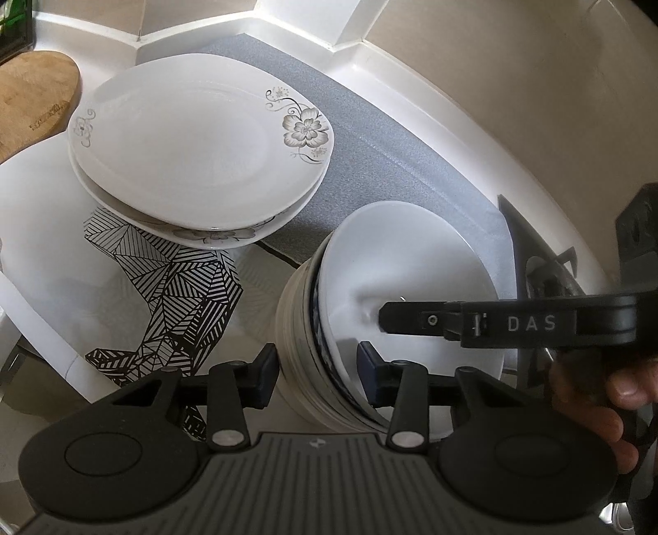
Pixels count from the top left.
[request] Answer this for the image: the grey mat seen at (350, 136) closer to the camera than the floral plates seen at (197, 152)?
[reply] No
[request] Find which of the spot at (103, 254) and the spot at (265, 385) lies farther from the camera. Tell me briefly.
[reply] The spot at (103, 254), I'd say.
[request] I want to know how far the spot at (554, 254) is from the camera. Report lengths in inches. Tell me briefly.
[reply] About 19.1in.
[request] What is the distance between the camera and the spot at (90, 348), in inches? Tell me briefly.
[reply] Estimated at 5.3in.
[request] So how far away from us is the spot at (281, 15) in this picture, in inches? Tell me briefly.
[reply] Maybe 13.1in.
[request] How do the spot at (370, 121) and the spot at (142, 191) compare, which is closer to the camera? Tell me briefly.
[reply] the spot at (142, 191)
